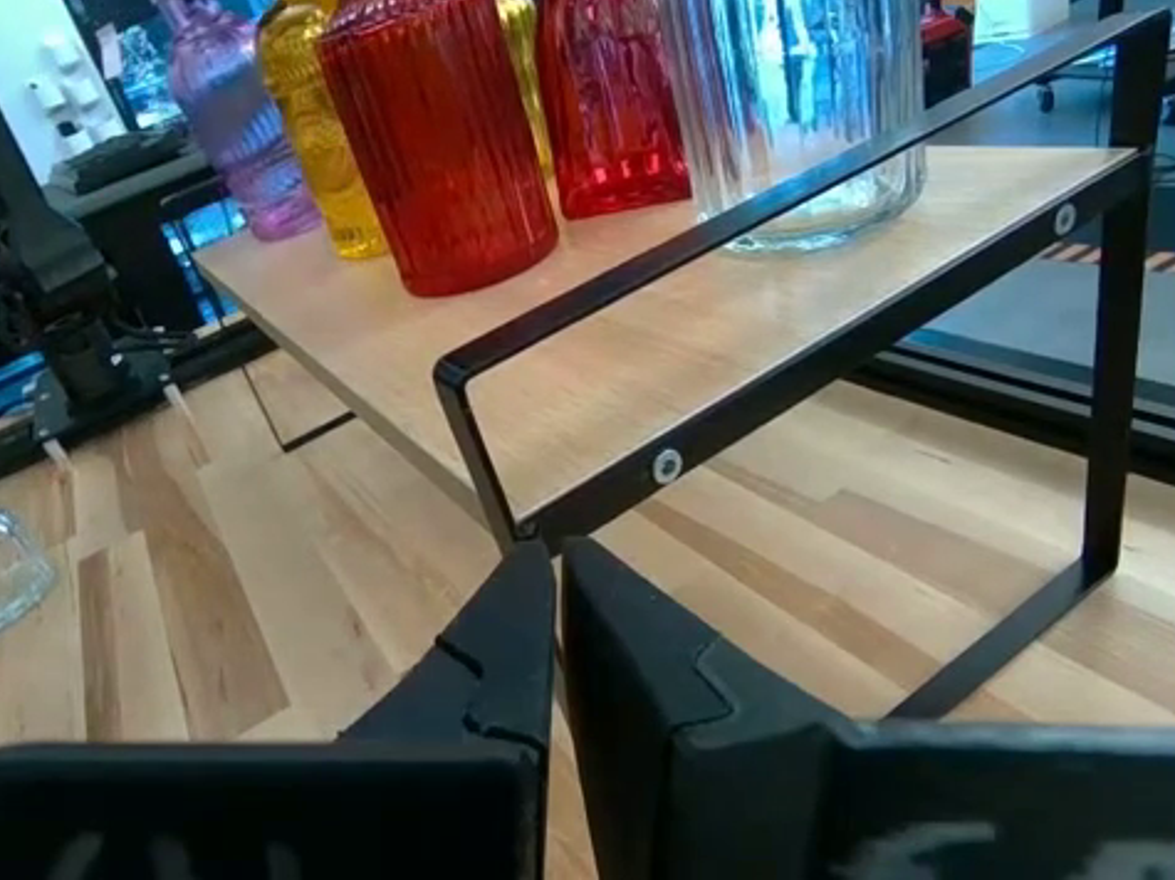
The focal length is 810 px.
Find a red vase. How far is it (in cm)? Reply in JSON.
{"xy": [414, 50], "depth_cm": 24.4}
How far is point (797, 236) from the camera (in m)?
0.214
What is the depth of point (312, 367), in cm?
27.0
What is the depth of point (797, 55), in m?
0.200
